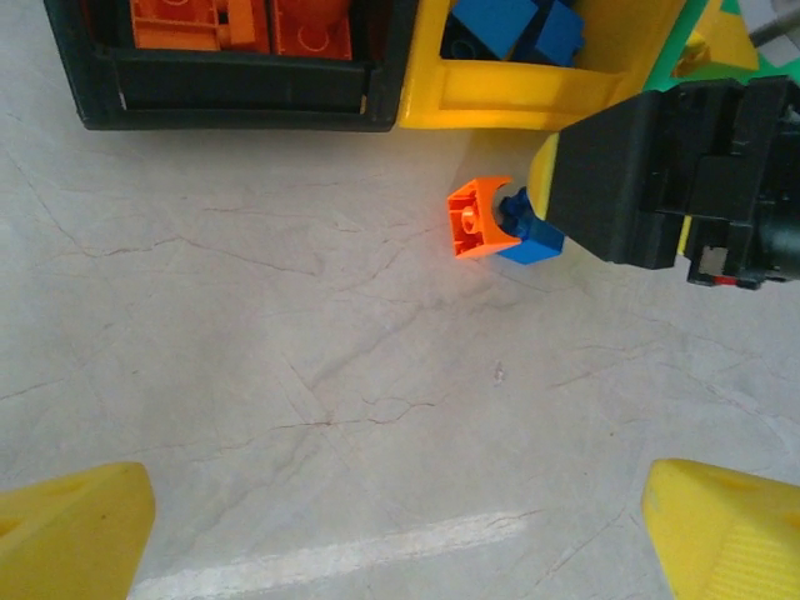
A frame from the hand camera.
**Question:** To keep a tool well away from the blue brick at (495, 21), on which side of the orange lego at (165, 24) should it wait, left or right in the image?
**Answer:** left

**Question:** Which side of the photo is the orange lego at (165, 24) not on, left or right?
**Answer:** right

